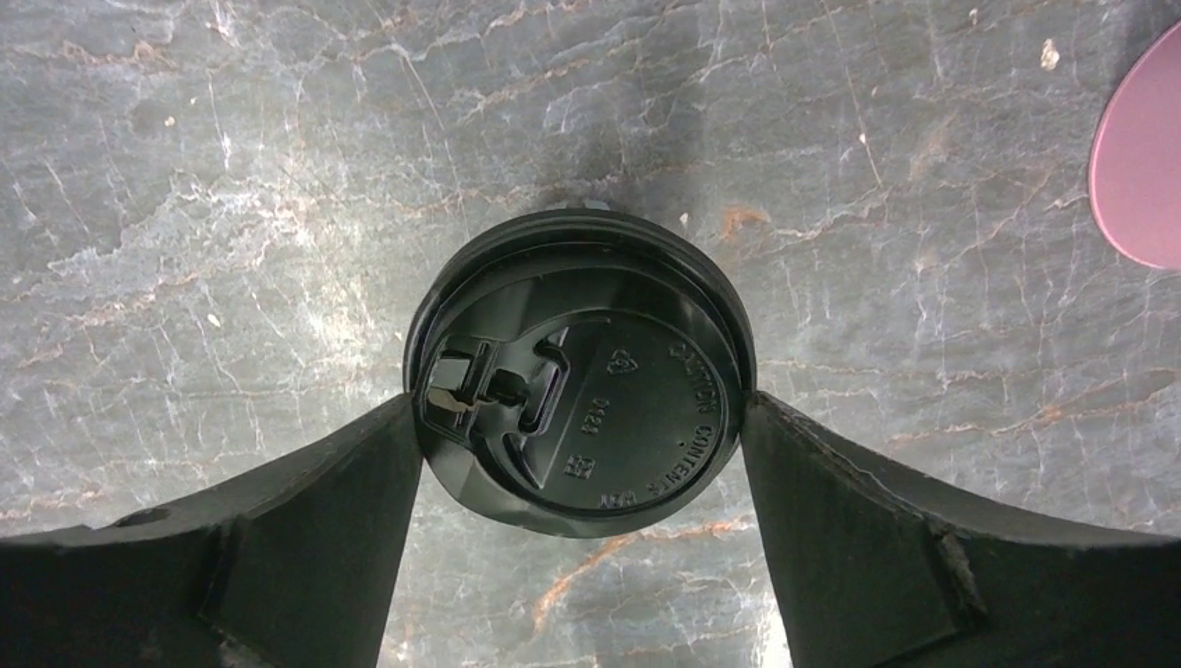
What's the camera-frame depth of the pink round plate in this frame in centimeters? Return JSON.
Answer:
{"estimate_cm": 22.1}
